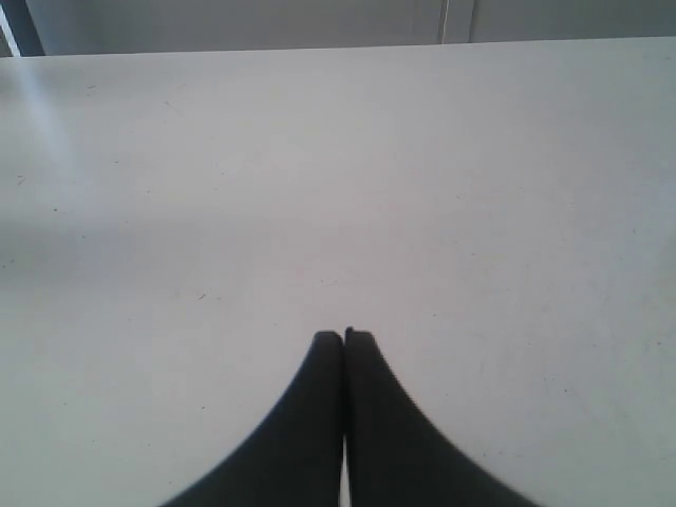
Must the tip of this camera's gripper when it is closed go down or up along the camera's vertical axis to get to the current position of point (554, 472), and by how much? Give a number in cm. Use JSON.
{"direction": "down", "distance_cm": 7.7}

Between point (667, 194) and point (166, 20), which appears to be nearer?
point (667, 194)

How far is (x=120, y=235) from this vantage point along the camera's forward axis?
1.232 ft

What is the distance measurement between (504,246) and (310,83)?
1.114ft

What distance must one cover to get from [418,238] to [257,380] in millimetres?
158

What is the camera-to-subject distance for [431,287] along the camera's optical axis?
1.086ft

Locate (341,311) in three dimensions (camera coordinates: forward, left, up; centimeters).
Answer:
(31.6, -0.3, -4.9)

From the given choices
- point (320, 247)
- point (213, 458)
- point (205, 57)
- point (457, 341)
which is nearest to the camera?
point (213, 458)

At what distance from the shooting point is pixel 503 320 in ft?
1.01

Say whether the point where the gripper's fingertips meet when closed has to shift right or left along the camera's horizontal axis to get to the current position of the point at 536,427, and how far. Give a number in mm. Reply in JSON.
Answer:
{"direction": "right", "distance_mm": 95}

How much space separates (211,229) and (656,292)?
29.8 centimetres

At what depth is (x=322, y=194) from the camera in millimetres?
417

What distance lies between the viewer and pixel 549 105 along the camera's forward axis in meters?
0.55

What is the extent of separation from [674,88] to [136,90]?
1.983 feet

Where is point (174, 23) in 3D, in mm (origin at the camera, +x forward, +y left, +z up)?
(822, 253, 323)

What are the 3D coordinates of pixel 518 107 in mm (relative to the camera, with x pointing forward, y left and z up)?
(548, -191, 129)

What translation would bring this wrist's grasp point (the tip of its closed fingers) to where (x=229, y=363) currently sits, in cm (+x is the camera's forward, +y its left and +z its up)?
(16.5, 6.0, -4.1)

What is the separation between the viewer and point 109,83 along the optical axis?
0.61 meters

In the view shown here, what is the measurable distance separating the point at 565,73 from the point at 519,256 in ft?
1.21

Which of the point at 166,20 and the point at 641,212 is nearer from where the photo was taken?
the point at 641,212

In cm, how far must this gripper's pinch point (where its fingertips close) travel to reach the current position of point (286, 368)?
17.1

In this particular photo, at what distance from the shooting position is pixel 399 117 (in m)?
0.53

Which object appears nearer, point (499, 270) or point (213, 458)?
point (213, 458)

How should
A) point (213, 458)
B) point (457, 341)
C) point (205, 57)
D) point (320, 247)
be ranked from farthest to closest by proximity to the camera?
point (205, 57) → point (320, 247) → point (457, 341) → point (213, 458)

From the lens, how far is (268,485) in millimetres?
63

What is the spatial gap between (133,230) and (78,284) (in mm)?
60

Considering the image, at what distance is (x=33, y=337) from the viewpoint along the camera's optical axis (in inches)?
11.81
